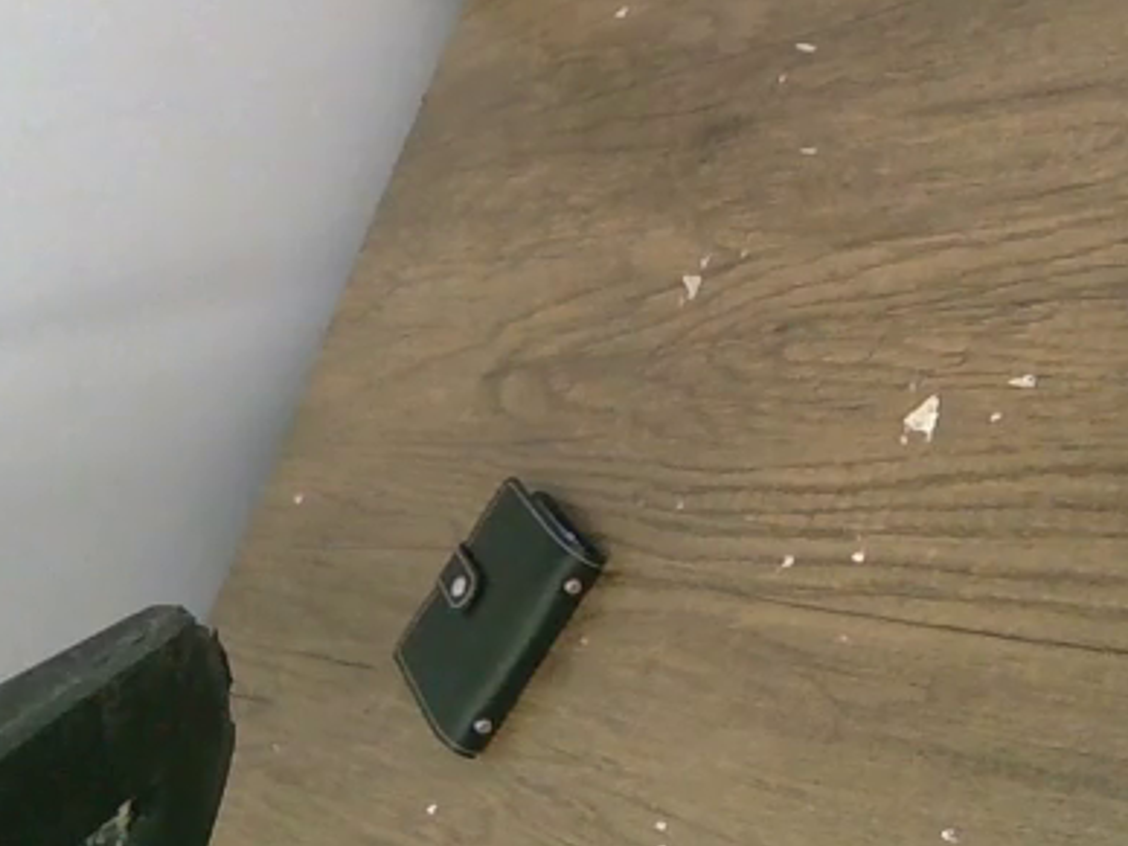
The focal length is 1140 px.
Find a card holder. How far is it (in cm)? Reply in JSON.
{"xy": [524, 568], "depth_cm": 51.0}
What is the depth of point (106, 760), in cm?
7.7
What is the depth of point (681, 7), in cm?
69.0
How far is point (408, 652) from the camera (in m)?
0.54
